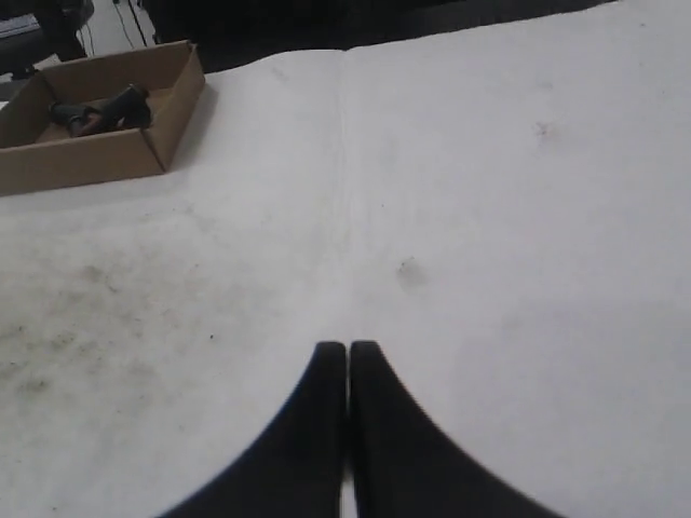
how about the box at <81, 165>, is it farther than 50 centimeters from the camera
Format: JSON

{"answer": false}

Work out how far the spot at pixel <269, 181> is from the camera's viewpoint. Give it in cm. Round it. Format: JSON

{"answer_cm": 38}

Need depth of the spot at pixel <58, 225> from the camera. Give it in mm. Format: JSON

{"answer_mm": 391}

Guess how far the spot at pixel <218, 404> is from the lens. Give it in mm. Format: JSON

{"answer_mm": 259}

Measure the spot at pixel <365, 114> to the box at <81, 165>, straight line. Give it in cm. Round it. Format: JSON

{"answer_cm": 22}

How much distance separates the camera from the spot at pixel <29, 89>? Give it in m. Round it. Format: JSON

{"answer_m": 0.50}

